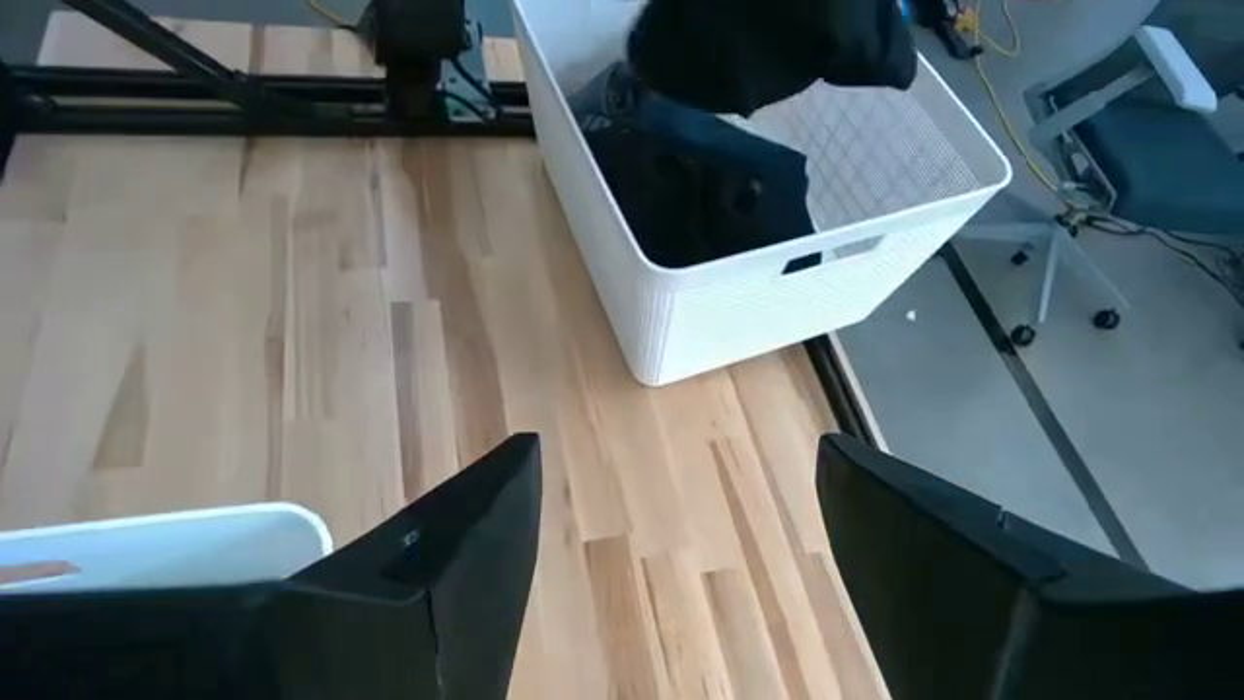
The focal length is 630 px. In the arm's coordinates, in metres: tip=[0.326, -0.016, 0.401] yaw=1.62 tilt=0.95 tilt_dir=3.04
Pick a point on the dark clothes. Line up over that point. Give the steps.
Dark clothes: pixel (702, 185)
Going straight down, the gripper lands at: (526, 686)
Offset right in the picture ≈ 0.102 m
Offset up in the picture ≈ 0.359 m
Picture right, in the arm's axes = (cos(yaw), sin(yaw)) = (cos(1.62), sin(1.62)) = (-0.049, 0.999)
Picture up, in the arm's axes = (-sin(yaw), cos(yaw)) = (-0.999, -0.049)
Move = offset right * picture right + offset up * picture up = 0.102 * (-0.049, 0.999) + 0.359 * (-0.999, -0.049) = (-0.364, 0.084) m
Target = tip + move = (0.326, -0.016) + (-0.364, 0.084) = (-0.038, 0.068) m
Distance to move = sqrt((-0.364)^2 + 0.084^2) = 0.374 m
Already lined up (within 0.02 m)? 0.374 >= 0.02, so no
